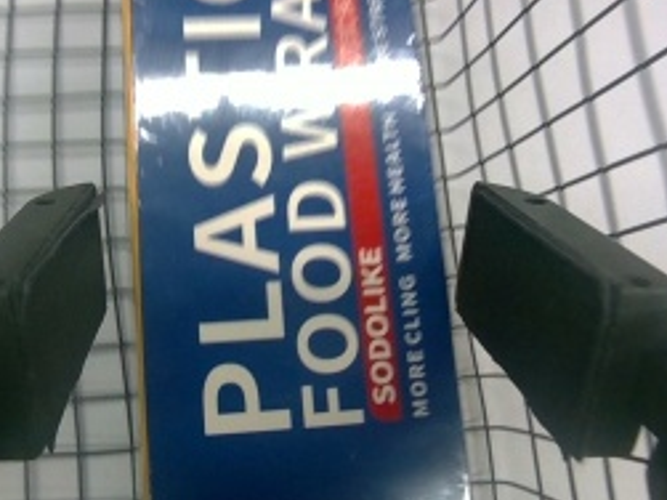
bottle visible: no
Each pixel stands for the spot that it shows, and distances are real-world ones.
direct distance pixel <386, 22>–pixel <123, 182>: 78 mm
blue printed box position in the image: <293, 253>
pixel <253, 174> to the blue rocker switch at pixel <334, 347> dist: no blue rocker switch in view
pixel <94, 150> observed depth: 143 mm
